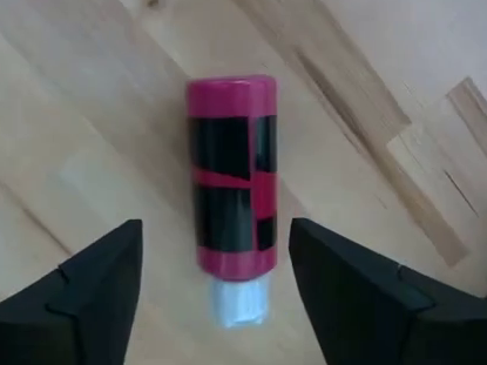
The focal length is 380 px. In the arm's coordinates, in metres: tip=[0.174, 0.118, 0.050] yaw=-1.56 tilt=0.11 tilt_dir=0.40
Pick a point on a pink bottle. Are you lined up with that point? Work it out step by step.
Pink bottle: at (232, 190)
Where the gripper would land: (221, 203)
Gap right in the picture ≈ 0.004 m
Gap up in the picture ≈ 0.005 m
Picture right, in the arm's axes = (cos(yaw), sin(yaw)) = (cos(-1.56), sin(-1.56)) = (0.011, -1.000)
Picture up, in the arm's axes = (-sin(yaw), cos(yaw)) = (1.000, 0.011)
Move = gap right * picture right + gap up * picture up = 0.004 * (0.011, -1.000) + 0.005 * (1.000, 0.011) = (0.005, -0.004) m
Target = tip + move = (0.174, 0.118) + (0.005, -0.004) = (0.179, 0.114) m
Distance to move = sqrt(0.005^2 + (-0.004)^2) = 0.006 m
Lined up (within 0.02 m)? 0.006 < 0.02, so yes
